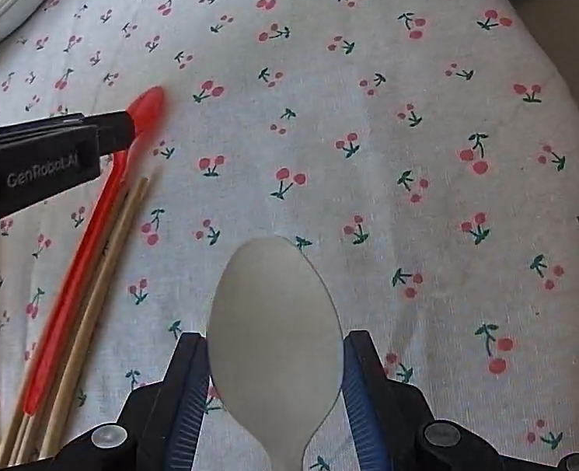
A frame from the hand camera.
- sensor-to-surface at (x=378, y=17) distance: 22.0 cm
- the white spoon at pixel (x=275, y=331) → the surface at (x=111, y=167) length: 16.8 cm
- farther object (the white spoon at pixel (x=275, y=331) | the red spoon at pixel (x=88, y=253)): The red spoon
